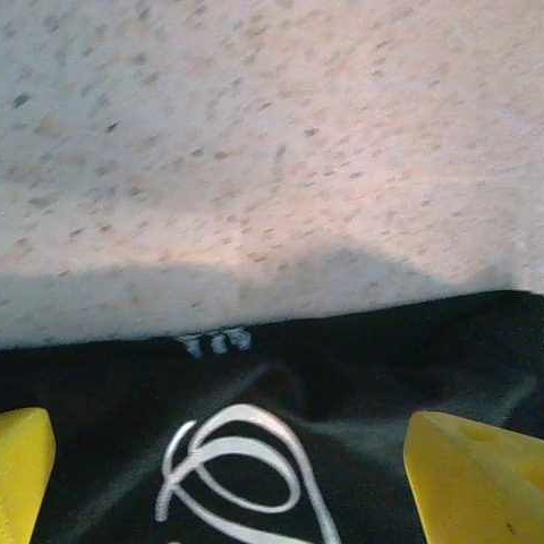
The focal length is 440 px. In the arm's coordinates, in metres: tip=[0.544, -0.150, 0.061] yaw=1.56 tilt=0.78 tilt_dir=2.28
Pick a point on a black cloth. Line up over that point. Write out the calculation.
Black cloth: at (269, 435)
Spot straight below the gripper: (163, 401)
Gap right in the picture ≈ 0.033 m
Gap up in the picture ≈ -0.015 m
Picture right, in the arm's axes = (cos(yaw), sin(yaw)) = (cos(1.56), sin(1.56)) = (0.011, 1.000)
Picture up, in the arm's axes = (-sin(yaw), cos(yaw)) = (-1.000, 0.011)
Move = gap right × picture right + gap up × picture up = 0.033 × (0.011, 1.000) + (-0.015) × (-1.000, 0.011) = (0.015, 0.033) m
Target = tip + move = (0.544, -0.150) + (0.015, 0.033) = (0.559, -0.117) m
Distance to move = √(0.015² + 0.033²) = 0.036 m
Lined up already (within 0.02 m)? 0.036 ≥ 0.02, so no
